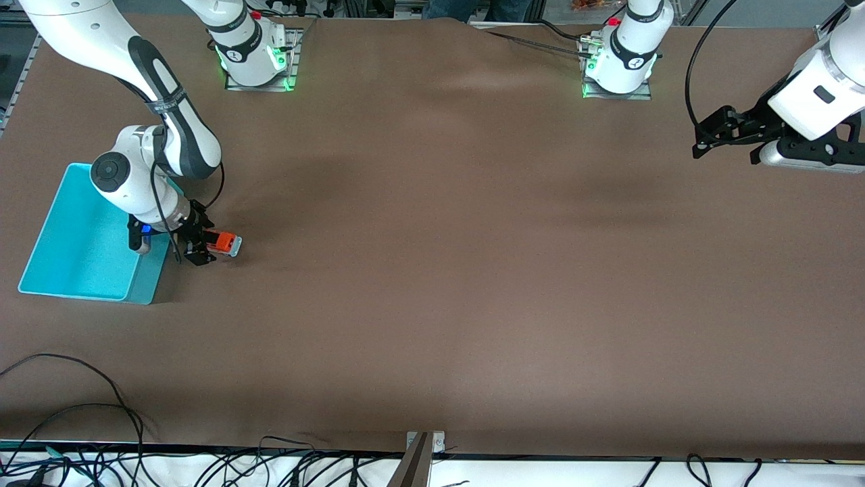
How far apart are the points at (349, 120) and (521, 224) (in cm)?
55.1
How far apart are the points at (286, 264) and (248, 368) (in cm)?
25.6
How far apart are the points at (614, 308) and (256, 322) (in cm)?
85.1
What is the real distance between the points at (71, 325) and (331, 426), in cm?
67.1
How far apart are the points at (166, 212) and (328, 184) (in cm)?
40.1
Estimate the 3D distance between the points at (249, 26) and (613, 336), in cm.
117.7
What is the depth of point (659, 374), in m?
1.005
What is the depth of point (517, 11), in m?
1.690
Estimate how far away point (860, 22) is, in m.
0.429
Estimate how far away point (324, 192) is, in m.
1.152
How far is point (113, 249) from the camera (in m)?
1.097
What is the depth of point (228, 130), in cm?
121.2
